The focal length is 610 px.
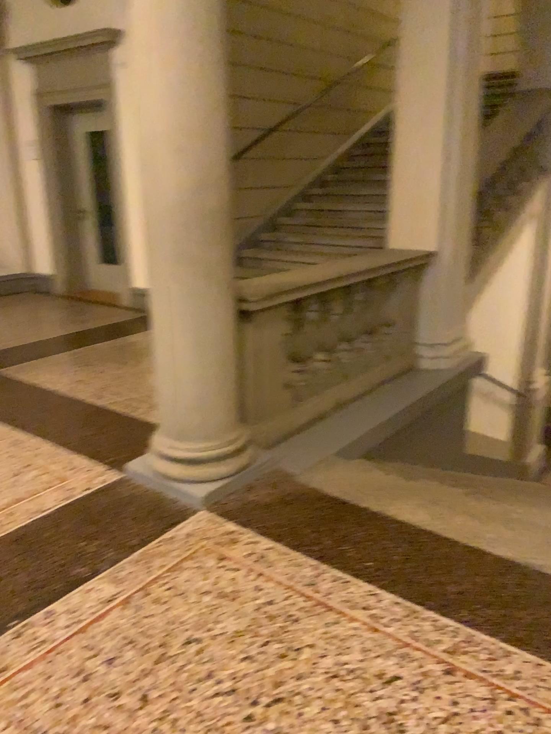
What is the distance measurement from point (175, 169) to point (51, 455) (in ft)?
5.57

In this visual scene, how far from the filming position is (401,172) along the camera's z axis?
4.49 m

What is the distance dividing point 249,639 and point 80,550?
2.79ft

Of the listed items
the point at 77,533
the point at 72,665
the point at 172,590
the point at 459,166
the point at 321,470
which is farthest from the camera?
the point at 459,166

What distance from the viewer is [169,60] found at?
2.40m

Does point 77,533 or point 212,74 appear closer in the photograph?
point 212,74

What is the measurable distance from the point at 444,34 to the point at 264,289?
7.95 ft

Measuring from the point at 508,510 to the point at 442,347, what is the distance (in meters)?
2.19

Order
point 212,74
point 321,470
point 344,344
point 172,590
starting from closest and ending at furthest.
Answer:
point 172,590 < point 212,74 < point 321,470 < point 344,344

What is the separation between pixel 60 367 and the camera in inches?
184

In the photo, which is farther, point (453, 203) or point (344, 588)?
point (453, 203)

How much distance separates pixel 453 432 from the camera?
179 inches

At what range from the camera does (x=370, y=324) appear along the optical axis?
13.2ft

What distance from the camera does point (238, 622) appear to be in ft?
6.72

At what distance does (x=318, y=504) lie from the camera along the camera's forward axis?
276 cm

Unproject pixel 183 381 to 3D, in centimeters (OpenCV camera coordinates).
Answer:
(-41, 10, 278)

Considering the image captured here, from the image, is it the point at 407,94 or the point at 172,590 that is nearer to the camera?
the point at 172,590

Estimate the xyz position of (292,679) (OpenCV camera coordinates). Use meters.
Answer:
(0.05, 0.95, 1.82)

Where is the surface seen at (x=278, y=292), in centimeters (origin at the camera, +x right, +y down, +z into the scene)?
(2, -34, 313)

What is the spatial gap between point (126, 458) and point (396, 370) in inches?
80.3

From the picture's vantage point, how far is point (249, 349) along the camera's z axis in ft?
10.0

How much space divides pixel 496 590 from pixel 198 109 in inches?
84.5

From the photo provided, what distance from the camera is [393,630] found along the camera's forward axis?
6.56ft
